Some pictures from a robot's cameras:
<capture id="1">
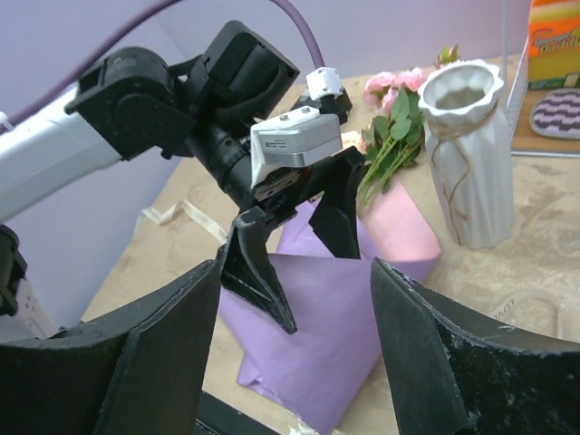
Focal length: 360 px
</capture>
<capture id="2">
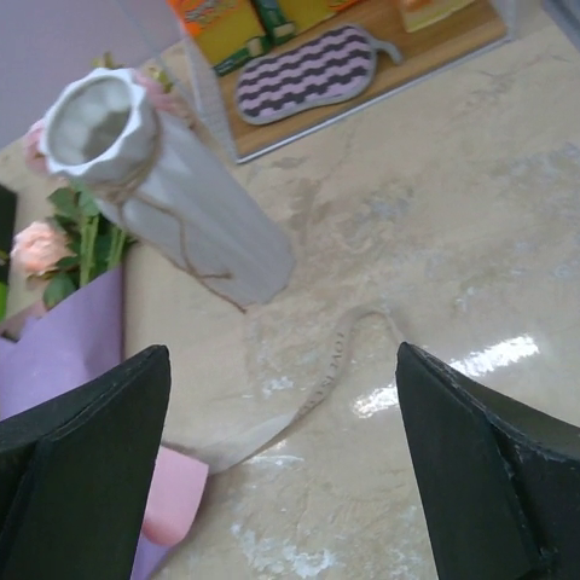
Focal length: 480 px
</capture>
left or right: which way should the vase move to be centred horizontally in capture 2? right
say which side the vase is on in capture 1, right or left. right
